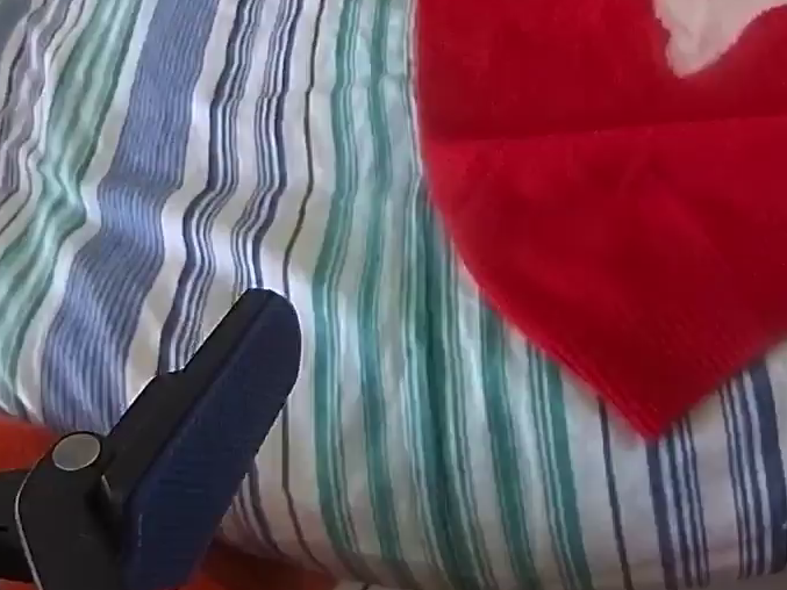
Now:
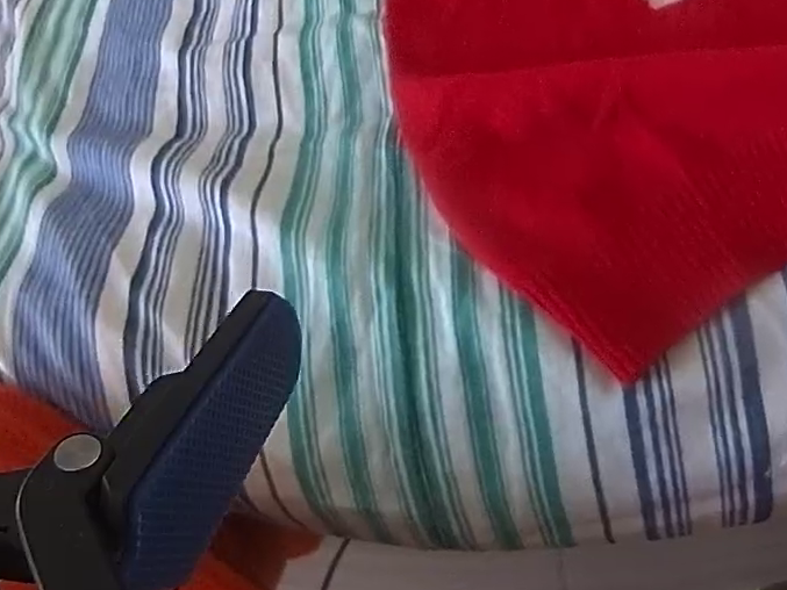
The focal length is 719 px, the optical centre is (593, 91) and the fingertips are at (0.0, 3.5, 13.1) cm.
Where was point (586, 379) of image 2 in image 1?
[611, 436]
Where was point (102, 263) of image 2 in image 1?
[133, 310]
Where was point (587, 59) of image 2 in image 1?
[615, 126]
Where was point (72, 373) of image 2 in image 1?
[101, 416]
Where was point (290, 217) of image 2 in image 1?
[321, 273]
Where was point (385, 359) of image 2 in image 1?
[414, 414]
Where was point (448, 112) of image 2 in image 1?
[478, 175]
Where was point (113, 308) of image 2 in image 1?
[144, 355]
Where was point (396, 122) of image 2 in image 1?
[427, 184]
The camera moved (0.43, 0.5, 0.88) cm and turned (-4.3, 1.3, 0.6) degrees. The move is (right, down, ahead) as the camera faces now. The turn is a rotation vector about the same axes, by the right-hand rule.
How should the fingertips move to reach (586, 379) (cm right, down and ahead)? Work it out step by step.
Same point in image 1: (611, 436)
Lens distortion: too large to triangulate
Depth by eye: about 22.1 cm
Right of the camera: about -0.2 cm
Down from the camera: about 9.4 cm
From the fingertips = (right, down, depth) - fingertips = (-0.2, 9.4, 22.1) - (0.0, 3.5, 13.1) = (-0.2, 5.9, 9.0) cm
Between the fingers? no
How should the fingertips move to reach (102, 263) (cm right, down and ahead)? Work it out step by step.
Same point in image 1: (133, 310)
Lens distortion: too large to triangulate
Depth by eye: about 24.0 cm
Right of the camera: about -20.2 cm
Down from the camera: about 7.1 cm
From the fingertips = (right, down, depth) - fingertips = (-20.2, 7.1, 24.0) - (0.0, 3.5, 13.1) = (-20.2, 3.6, 10.9) cm
Between the fingers? no
